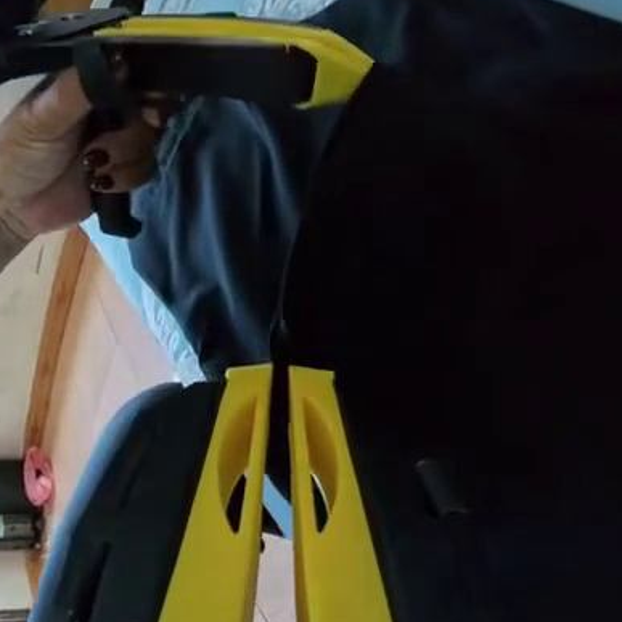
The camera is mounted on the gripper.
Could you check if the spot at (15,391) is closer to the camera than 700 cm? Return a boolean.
true
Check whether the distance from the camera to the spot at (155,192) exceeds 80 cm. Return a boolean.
false
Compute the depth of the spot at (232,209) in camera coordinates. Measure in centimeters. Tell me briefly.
Depth: 36 cm.
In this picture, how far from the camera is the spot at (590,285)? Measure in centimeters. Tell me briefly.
Maybe 17 cm.
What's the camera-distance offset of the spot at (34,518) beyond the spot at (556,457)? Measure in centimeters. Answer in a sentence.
Depth difference is 286 cm.
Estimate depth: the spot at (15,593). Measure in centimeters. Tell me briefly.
Looks like 264 cm.
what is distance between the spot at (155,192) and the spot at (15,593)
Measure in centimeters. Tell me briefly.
approx 389 cm
